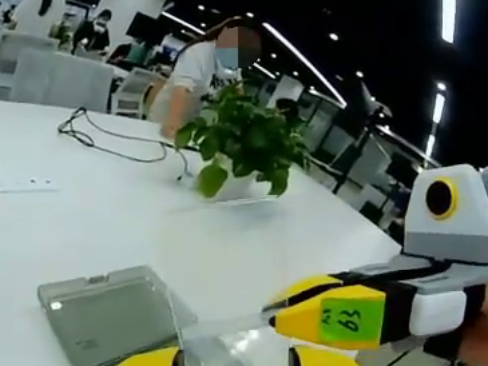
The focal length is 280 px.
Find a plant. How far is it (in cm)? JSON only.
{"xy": [244, 132], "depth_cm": 64.8}
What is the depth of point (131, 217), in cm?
51.0
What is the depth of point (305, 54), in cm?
436.5
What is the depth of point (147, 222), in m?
0.520
